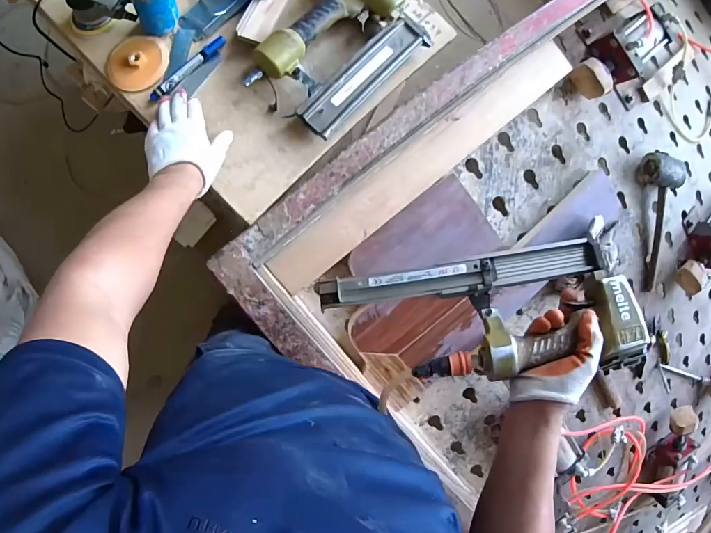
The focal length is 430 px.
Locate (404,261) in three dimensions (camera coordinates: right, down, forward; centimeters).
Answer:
(8.2, -0.8, 71.9)

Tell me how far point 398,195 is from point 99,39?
1.803 ft

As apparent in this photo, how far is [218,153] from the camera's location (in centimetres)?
54.0

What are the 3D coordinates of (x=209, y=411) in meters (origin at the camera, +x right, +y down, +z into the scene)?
(-0.127, 0.128, 0.350)

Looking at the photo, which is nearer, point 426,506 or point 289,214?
point 426,506

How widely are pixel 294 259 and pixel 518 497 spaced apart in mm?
459

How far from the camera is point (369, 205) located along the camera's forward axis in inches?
25.99

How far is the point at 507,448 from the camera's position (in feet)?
1.32

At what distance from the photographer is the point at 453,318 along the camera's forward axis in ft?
2.44

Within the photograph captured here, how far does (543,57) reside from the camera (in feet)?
2.23

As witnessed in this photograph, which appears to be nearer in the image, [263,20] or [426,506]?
[426,506]

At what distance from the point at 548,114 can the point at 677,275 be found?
0.51 meters

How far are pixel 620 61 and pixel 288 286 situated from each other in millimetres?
794

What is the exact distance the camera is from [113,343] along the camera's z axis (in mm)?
280

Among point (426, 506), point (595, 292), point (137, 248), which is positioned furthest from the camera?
point (595, 292)

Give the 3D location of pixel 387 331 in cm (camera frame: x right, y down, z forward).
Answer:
(5.6, 11.2, 73.7)

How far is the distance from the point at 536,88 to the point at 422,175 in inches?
11.29

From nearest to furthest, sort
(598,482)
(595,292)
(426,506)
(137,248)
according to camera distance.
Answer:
(426,506) → (137,248) → (595,292) → (598,482)

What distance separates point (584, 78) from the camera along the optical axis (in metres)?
0.73

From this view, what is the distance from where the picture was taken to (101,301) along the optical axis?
0.949 ft

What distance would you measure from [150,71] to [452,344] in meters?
0.67

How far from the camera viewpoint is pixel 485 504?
1.320 ft

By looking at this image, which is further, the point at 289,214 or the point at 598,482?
the point at 598,482
